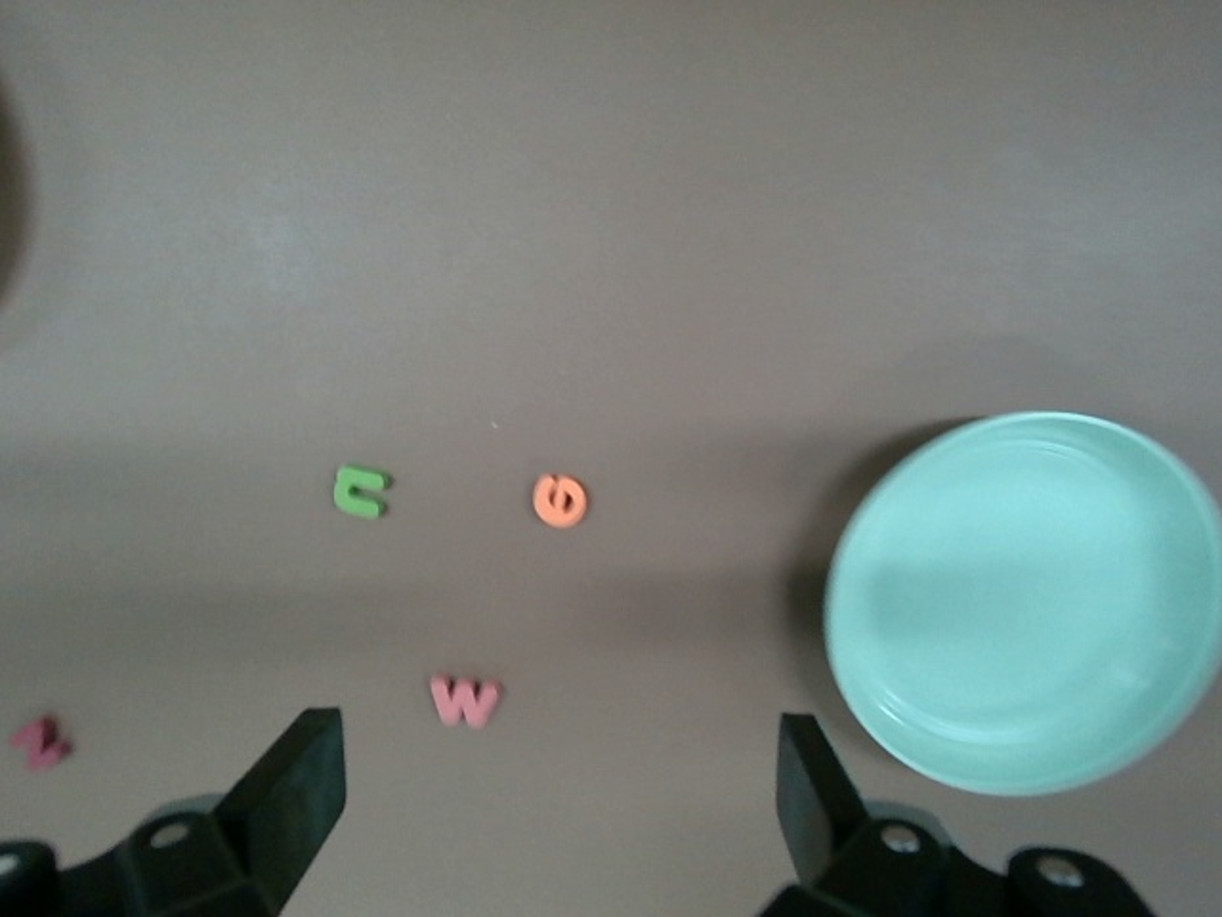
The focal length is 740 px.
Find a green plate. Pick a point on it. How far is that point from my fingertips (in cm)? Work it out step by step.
Where the fingertips would meet: pixel (567, 730), depth: about 16.4 cm
Green plate: pixel (1024, 587), depth: about 38.1 cm
Forward = object depth - fingertip depth = 38.1 - 16.4 = 21.7 cm
Right of the fingertips: about 22.3 cm
Down from the fingertips: about 0.6 cm
Distance = sqrt(forward^2 + right^2 + down^2) = sqrt(21.7^2 + 22.3^2 + 0.6^2) = 31.1 cm
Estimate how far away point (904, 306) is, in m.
0.36
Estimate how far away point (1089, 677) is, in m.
0.39
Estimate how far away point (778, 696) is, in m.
0.40
